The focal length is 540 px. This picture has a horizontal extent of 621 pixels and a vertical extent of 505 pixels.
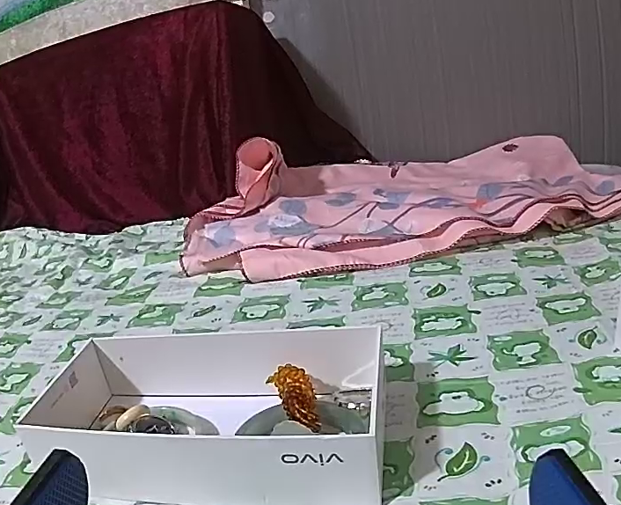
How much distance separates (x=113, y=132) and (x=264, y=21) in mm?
283

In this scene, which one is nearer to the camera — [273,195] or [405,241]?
[405,241]

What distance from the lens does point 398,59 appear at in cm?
81.8

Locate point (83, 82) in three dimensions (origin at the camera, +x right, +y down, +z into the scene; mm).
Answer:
(-317, -245, 689)

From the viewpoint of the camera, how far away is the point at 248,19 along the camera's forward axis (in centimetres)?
71.0

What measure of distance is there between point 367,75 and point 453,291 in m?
0.525

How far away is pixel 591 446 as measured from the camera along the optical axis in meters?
0.230

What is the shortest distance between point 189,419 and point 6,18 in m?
0.926

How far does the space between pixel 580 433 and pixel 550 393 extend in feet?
0.122

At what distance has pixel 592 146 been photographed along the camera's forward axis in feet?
2.635

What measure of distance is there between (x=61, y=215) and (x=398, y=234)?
51.7cm

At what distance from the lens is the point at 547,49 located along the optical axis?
765mm

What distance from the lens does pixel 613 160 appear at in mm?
801

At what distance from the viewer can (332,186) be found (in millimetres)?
766

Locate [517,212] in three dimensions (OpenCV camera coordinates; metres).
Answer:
(0.205, -0.043, 0.511)

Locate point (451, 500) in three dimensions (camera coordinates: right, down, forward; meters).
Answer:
(0.064, 0.110, 0.218)

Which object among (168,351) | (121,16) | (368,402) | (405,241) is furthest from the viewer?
(121,16)

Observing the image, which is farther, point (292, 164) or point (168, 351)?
point (292, 164)

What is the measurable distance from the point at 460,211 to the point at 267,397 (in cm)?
29.4

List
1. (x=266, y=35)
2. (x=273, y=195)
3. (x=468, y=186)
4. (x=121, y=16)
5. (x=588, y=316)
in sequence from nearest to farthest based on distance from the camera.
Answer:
(x=588, y=316), (x=468, y=186), (x=273, y=195), (x=266, y=35), (x=121, y=16)

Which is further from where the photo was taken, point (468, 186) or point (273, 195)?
point (273, 195)

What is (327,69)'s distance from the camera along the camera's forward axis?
2.758ft

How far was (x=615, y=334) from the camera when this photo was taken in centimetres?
32.2
